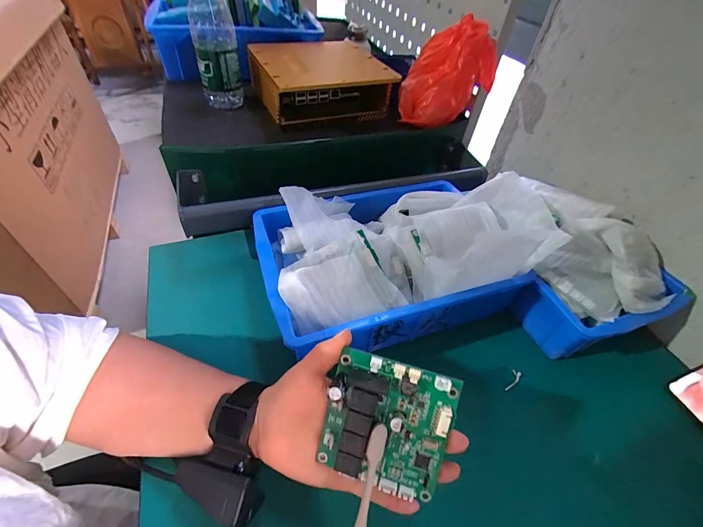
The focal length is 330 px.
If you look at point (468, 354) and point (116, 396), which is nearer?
point (116, 396)

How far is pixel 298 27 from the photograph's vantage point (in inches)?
21.29

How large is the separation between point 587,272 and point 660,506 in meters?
0.224

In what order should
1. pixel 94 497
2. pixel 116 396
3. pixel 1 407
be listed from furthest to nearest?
1. pixel 94 497
2. pixel 116 396
3. pixel 1 407

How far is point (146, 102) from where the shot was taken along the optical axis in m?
2.309

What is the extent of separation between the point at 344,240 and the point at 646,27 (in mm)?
414

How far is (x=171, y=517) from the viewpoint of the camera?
27.1cm

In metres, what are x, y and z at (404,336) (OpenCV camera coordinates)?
(0.062, 0.084, 0.382)

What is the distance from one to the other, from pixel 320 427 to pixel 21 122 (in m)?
1.224

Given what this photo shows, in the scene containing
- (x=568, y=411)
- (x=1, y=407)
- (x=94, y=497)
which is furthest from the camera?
(x=94, y=497)

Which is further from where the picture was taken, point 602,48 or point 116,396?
point 602,48

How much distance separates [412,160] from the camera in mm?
580

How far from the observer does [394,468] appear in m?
0.244

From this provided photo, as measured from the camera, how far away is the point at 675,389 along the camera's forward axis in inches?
14.46

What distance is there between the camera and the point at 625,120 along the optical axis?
40.8 centimetres

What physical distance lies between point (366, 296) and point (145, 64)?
273.2 centimetres

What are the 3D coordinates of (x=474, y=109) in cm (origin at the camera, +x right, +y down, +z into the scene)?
(19.5, -24.4, 52.3)

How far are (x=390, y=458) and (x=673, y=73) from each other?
1.581 ft

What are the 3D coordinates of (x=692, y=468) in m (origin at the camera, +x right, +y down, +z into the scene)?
(0.331, 0.199, 0.321)

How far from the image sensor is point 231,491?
0.244 m

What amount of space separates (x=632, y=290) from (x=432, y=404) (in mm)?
273

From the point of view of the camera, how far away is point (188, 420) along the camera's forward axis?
0.267 m

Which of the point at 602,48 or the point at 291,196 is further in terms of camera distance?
the point at 602,48
